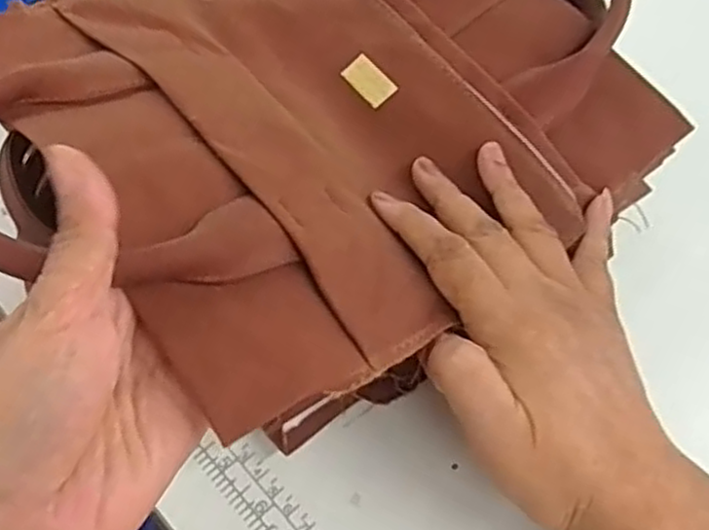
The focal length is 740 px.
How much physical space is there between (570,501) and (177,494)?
157 millimetres

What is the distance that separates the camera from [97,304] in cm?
21.8

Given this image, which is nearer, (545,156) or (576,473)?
(576,473)

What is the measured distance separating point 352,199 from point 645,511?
6.34 inches

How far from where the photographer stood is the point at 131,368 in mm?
243

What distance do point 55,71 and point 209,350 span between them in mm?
141

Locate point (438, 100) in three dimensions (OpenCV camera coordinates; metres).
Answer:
(0.041, -0.083, 0.375)

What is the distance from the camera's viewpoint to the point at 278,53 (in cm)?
38.1

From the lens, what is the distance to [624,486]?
0.276 metres

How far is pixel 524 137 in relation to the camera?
37.2 centimetres

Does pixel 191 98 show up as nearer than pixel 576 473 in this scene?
No

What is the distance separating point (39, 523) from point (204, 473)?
0.124 meters

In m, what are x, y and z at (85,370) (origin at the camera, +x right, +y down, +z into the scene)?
(-0.078, 0.031, 0.207)

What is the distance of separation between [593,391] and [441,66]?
0.179 meters

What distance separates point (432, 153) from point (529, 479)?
161 millimetres

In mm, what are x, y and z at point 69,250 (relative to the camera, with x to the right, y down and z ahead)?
(-87, -4, 217)

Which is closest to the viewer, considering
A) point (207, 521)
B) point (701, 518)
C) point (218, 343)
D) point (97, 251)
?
point (97, 251)

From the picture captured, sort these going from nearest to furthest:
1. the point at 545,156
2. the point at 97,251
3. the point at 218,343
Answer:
the point at 97,251, the point at 218,343, the point at 545,156

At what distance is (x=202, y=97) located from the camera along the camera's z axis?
1.040 ft

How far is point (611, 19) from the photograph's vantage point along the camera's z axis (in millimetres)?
389

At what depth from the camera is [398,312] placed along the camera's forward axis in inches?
11.74

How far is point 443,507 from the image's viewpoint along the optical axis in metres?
0.333

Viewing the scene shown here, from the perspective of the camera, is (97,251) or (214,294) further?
(214,294)
